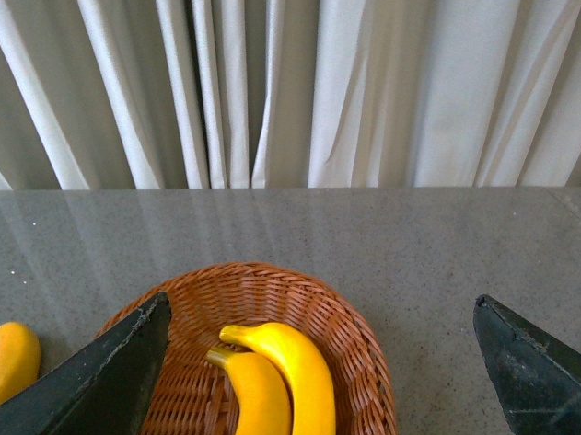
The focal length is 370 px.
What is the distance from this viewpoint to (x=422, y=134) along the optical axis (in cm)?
60.1

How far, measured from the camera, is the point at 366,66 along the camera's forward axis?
0.509 meters

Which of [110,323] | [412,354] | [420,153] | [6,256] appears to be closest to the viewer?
[110,323]

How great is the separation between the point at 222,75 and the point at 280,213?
228 mm

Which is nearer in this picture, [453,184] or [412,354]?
[412,354]

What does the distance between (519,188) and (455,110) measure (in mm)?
202

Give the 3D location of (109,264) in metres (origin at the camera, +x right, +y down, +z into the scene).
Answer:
(-0.241, 0.062, 0.485)

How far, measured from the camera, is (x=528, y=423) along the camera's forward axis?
0.079m

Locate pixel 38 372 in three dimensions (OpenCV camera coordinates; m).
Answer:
(-0.238, 0.147, 0.341)

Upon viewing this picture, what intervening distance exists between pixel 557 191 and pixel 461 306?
37.2 cm

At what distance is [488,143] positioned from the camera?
588 millimetres

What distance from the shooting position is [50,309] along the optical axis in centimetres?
41.7

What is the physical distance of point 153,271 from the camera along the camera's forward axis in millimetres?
471

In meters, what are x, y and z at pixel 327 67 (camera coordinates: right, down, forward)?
(0.052, -0.211, 0.516)

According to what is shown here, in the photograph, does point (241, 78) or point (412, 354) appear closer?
point (412, 354)

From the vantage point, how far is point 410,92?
22.55 inches

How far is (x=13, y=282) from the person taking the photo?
456 mm

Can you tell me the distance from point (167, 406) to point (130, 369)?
269mm

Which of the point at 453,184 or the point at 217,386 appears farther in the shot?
the point at 453,184

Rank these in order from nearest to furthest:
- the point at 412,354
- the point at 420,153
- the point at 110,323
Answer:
the point at 110,323, the point at 412,354, the point at 420,153

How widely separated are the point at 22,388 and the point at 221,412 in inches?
6.83

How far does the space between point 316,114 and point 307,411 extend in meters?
0.430

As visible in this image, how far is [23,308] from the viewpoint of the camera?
41.8cm
